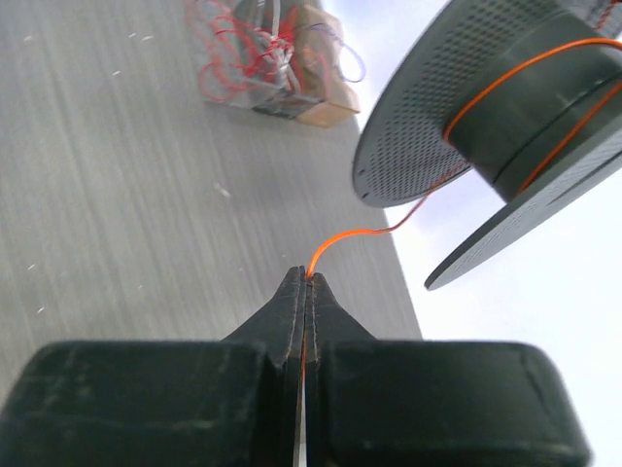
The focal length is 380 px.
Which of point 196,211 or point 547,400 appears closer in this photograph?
point 547,400

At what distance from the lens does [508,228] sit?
153 mm

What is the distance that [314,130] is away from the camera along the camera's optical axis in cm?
59.5

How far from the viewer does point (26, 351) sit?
0.28 m

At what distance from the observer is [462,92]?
17.3 cm

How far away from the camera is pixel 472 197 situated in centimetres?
62.0

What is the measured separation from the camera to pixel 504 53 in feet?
0.54

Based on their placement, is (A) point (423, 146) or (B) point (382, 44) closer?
(A) point (423, 146)

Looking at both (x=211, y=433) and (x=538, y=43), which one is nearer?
(x=211, y=433)

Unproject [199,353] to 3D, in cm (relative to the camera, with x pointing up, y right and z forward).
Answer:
(-1.1, -1.0, 3.4)

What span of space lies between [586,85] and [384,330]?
498 mm

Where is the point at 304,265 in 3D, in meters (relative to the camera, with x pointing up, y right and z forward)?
(-0.043, -0.010, 0.513)

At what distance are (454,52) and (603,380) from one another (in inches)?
24.13

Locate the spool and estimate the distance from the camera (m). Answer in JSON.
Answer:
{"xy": [505, 107], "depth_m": 0.170}

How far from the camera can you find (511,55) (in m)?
0.16

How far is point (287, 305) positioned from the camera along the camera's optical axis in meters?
0.10

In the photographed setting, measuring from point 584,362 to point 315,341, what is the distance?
64.6 centimetres

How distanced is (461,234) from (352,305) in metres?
0.23
